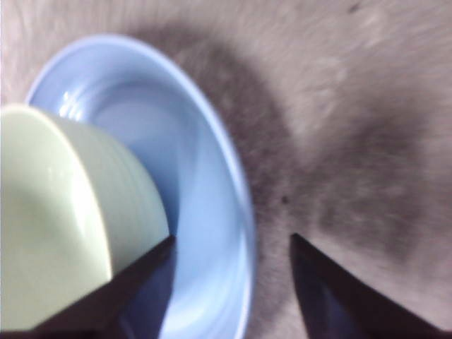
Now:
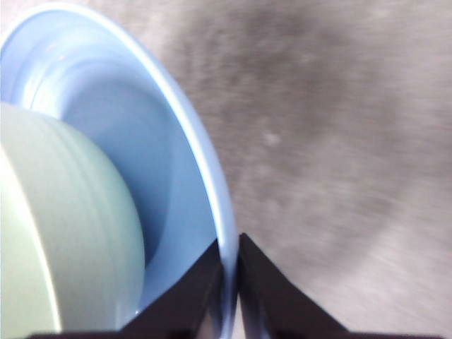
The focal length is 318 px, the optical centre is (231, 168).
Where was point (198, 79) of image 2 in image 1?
[28, 32]
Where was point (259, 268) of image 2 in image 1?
on the gripper
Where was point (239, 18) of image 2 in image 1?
out of view
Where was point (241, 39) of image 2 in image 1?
out of view
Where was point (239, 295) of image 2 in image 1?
on the gripper
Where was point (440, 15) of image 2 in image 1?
out of view
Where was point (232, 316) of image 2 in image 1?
moved
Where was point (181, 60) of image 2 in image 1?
[17, 21]
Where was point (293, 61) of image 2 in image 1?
out of view
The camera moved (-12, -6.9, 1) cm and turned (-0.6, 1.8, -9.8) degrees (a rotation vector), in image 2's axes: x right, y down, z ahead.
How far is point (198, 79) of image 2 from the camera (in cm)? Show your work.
In image 1: (28, 32)
Lens distortion: small
With the camera's turn undone = (28, 32) rotated by (0.6, -1.8, 9.8) degrees = (40, -9)
Disparity in x = 40 - 198 = -158 px
Pixels from centre = 40 - 231 = -191 px
Depth = (focal length · move right - pixels from centre · move ahead) / disparity = (318 · (-12) - (-191) · 1) / (-158) = (-3816 - (-191)) / (-158) = -3625 / (-158) = 22.9 cm
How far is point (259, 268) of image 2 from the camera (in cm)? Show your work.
In image 1: it moves with the camera, so can't triangulate
Depth by eye ≈ 9.3 cm
